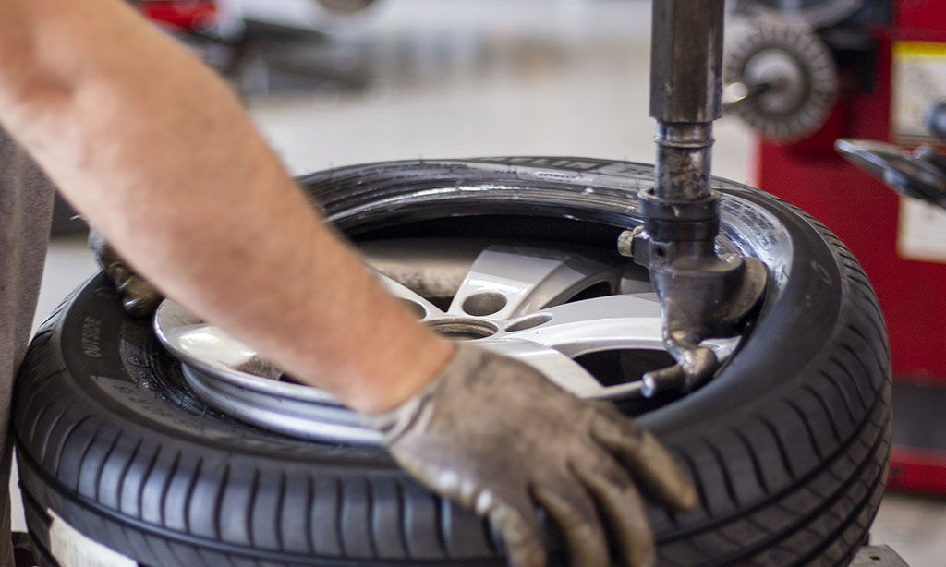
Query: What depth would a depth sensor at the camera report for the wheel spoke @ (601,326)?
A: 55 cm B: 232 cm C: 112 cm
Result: C
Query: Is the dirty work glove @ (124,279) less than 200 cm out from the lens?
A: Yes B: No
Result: A
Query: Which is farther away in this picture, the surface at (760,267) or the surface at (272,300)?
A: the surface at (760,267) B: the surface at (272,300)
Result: A
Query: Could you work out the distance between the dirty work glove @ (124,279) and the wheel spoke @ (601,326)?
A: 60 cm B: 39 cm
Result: B
